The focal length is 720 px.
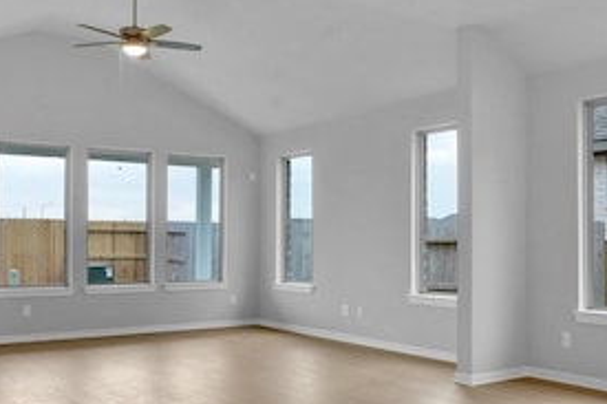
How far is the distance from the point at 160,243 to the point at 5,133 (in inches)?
87.4

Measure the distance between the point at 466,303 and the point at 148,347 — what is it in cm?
388

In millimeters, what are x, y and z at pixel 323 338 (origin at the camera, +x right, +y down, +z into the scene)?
(251, 1661, 8590)

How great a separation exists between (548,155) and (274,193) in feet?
15.1

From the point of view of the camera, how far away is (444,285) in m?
7.35

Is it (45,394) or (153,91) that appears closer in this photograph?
(45,394)

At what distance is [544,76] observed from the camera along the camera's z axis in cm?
609

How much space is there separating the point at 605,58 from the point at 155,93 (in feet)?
19.1

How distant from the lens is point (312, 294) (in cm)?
901

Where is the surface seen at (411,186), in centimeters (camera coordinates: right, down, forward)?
(115, -15, 754)

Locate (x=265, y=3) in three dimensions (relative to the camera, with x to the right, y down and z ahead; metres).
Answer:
(-0.32, -1.78, 6.75)

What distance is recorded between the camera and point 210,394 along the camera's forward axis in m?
5.46

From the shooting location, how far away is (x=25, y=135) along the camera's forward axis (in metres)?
8.71

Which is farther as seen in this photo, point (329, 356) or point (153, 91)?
point (153, 91)

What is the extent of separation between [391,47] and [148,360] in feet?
12.5

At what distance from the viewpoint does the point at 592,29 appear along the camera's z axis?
5.41 m

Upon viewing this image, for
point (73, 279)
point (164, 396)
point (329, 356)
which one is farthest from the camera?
point (73, 279)

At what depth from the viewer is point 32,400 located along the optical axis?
529 cm

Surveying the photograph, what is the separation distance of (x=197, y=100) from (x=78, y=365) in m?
4.21

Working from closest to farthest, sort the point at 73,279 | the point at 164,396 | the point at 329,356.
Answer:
the point at 164,396
the point at 329,356
the point at 73,279

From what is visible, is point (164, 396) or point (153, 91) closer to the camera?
point (164, 396)

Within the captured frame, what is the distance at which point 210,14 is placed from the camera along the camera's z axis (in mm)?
7316

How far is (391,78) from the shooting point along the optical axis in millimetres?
7348
